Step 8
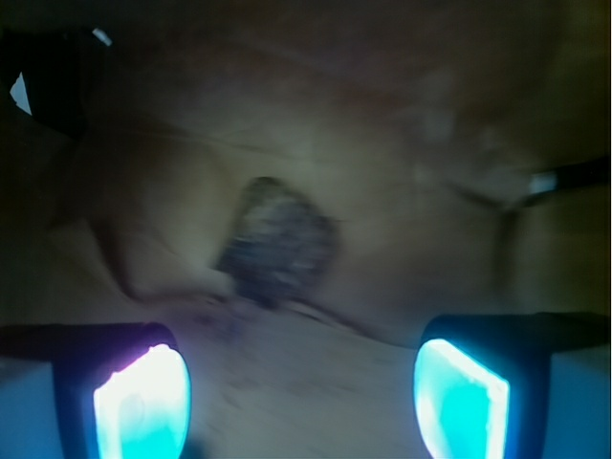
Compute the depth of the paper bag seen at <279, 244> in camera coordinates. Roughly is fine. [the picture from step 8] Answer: 10 cm
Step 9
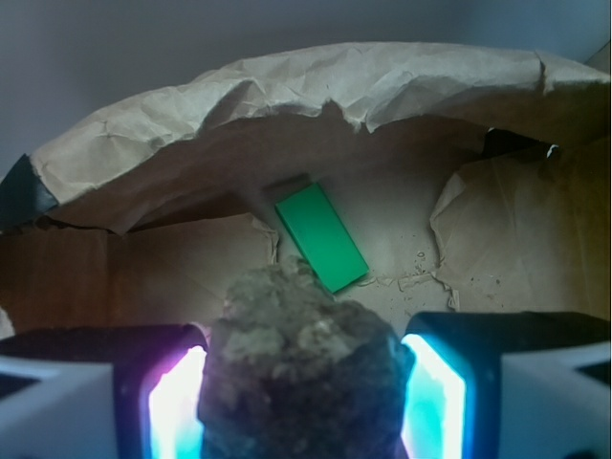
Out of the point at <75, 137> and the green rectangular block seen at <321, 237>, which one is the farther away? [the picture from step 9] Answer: the green rectangular block seen at <321, 237>
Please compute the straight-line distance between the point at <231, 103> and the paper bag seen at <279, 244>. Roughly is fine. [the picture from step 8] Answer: 5 cm
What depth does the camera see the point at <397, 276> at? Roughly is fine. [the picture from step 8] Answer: 10 cm
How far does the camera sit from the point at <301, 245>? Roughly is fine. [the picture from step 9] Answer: 19 cm
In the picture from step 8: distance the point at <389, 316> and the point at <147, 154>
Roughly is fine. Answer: 10 cm
